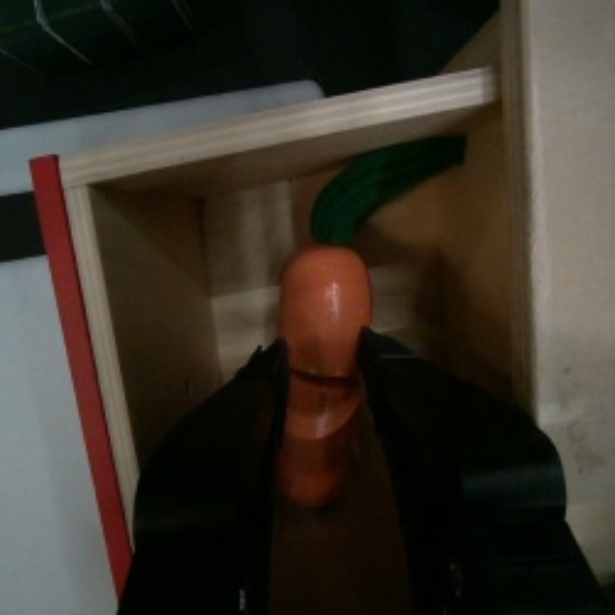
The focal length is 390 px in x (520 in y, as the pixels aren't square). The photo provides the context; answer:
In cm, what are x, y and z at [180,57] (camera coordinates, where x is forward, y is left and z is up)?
(17.5, 5.8, 8.6)

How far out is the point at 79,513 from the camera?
183 millimetres

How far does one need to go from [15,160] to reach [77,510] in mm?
125

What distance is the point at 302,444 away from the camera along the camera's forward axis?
0.13 m

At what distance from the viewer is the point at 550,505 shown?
0.233ft

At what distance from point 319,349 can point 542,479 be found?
7.2 cm

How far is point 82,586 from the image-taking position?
0.610 feet

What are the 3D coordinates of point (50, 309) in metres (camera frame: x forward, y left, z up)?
(0.175, 0.118, -0.001)

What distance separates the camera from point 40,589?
0.19m

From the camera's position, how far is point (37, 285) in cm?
17.4

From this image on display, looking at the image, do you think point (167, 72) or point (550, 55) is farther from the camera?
point (167, 72)

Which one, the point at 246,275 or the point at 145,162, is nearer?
the point at 145,162

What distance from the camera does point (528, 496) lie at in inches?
2.79

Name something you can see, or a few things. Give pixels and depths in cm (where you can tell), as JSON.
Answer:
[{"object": "wooden box", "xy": [165, 241]}, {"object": "carrot", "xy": [324, 302], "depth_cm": 12.9}]

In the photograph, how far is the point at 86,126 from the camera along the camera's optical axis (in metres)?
0.17

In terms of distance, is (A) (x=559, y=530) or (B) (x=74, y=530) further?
(B) (x=74, y=530)

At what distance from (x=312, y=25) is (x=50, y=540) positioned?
8.74 inches

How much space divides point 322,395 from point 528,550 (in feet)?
0.24
